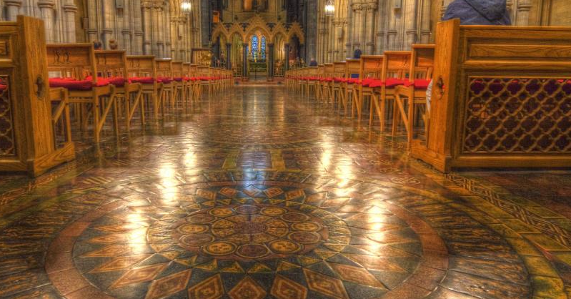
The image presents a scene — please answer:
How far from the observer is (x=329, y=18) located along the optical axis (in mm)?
23952

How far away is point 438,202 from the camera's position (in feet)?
8.66

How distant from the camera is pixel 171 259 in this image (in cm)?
172

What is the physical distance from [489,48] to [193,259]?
2985 millimetres

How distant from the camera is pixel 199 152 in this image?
395 cm

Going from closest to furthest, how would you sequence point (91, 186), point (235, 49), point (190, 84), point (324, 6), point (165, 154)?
point (91, 186) < point (165, 154) < point (190, 84) < point (324, 6) < point (235, 49)

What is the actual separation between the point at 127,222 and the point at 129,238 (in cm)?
22

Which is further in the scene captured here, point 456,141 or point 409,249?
point 456,141

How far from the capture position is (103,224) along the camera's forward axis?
2067 millimetres

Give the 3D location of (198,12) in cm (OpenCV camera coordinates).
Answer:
(-672, -1046, 2725)

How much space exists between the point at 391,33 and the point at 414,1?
4.24 feet

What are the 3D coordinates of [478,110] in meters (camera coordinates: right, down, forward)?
(1.65, -0.35, 3.40)

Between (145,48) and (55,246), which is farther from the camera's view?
(145,48)

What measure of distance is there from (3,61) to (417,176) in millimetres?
3546

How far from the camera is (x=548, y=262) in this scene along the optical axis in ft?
6.12

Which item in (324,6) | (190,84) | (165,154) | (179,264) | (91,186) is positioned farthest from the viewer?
(324,6)

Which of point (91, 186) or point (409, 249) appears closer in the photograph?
point (409, 249)

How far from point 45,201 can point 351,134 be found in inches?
153

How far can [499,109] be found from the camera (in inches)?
133

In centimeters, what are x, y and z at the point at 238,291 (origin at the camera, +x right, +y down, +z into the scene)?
(-19, 55, 149)

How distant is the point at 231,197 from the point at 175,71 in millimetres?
7178

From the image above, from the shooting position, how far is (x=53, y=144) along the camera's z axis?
326cm

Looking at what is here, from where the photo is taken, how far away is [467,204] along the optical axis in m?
2.62
